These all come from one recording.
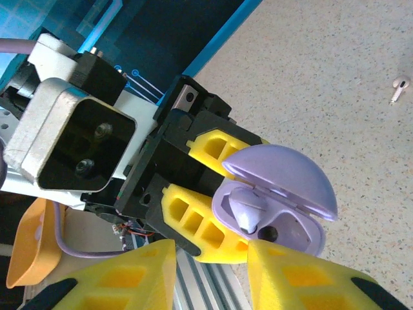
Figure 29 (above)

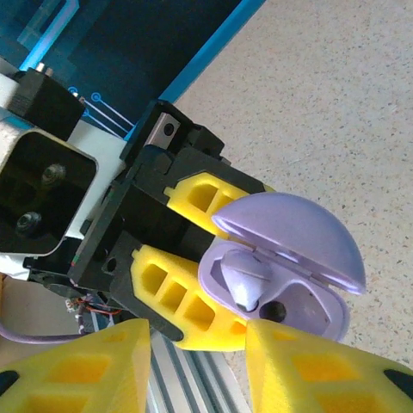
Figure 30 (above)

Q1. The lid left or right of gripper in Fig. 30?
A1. right

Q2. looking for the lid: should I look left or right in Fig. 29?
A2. right

